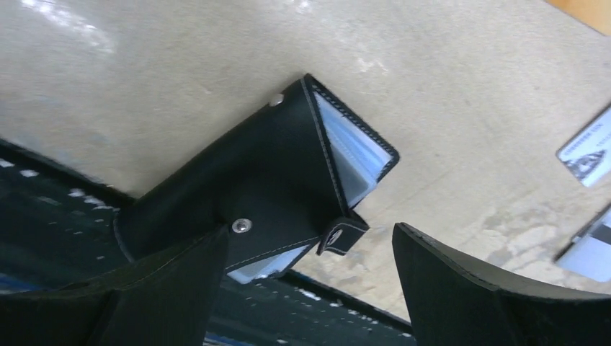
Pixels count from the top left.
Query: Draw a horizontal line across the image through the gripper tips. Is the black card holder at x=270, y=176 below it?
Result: no
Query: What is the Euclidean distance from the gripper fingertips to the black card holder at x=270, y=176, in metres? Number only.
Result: 0.032
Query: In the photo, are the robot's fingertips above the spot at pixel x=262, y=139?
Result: no
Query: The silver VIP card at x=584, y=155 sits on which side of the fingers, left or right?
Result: right
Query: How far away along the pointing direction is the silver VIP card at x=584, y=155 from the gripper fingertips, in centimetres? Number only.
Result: 6.7
